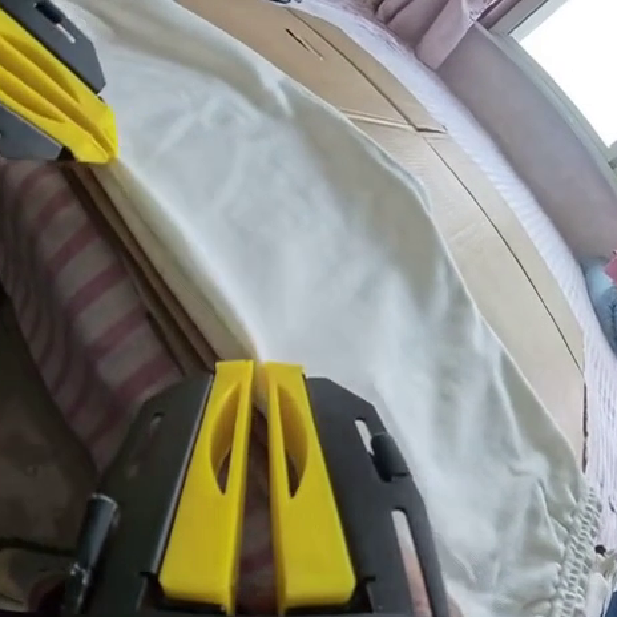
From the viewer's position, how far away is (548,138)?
111.05 inches

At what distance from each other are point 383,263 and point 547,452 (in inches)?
18.23

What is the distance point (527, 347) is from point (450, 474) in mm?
614

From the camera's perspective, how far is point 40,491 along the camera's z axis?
2.844ft

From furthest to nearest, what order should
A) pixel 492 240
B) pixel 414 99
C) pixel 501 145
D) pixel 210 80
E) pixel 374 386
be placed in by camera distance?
pixel 501 145, pixel 414 99, pixel 492 240, pixel 210 80, pixel 374 386

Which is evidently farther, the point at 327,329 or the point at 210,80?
the point at 210,80

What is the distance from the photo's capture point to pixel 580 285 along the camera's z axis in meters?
2.407

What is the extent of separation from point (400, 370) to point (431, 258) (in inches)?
10.74

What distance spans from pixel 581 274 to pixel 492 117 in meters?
1.520

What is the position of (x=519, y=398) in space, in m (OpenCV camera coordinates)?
(0.387, 0.147, 0.618)

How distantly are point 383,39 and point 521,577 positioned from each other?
3015 millimetres

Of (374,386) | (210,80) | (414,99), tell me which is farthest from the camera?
(414,99)

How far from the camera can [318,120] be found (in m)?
0.686

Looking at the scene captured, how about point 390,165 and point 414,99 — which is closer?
point 390,165

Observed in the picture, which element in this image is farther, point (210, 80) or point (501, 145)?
point (501, 145)

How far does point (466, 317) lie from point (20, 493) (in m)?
1.284

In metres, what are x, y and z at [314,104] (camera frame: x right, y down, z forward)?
(0.022, -0.398, 0.689)

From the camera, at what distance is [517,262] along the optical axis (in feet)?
4.127

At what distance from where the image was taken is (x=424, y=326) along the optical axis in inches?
22.96

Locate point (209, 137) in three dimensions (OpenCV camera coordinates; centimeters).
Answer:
(-13.8, -25.6, 52.0)

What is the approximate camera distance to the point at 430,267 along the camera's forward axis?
67.3 centimetres

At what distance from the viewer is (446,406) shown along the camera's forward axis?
51.3cm

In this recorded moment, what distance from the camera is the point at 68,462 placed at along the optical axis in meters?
0.961
